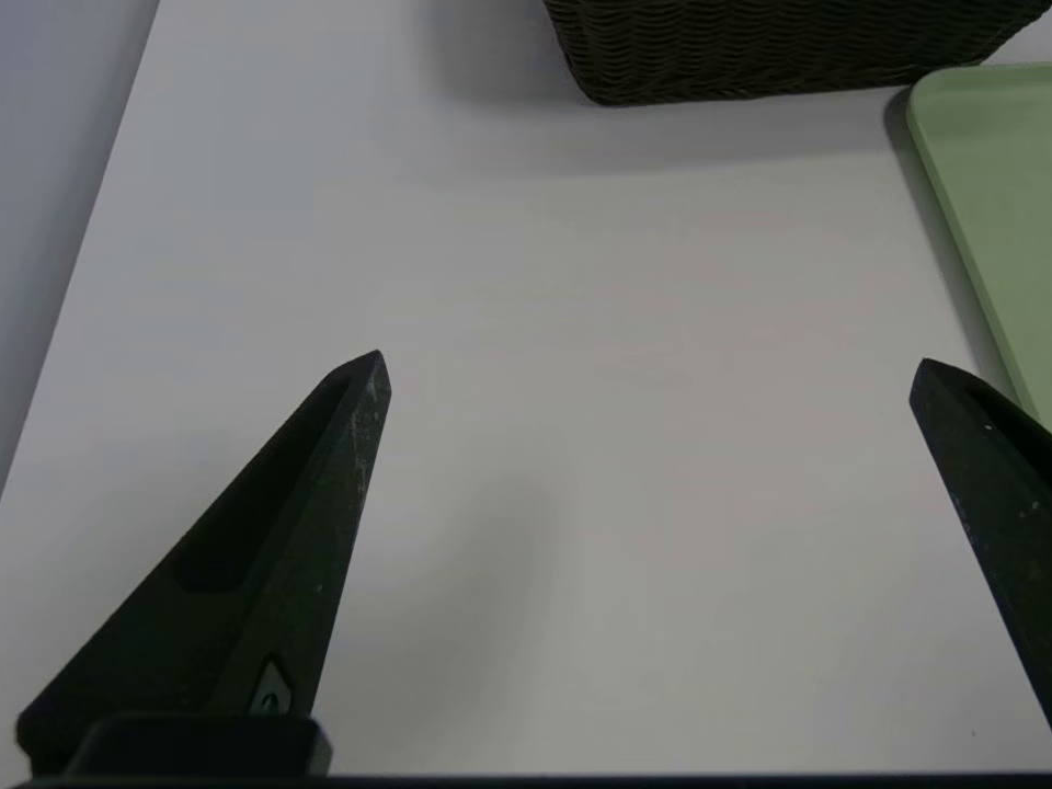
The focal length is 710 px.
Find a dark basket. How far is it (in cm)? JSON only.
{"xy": [654, 50], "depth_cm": 33.7}
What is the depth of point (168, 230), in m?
0.346
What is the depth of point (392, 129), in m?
0.376
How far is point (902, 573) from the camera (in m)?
0.266
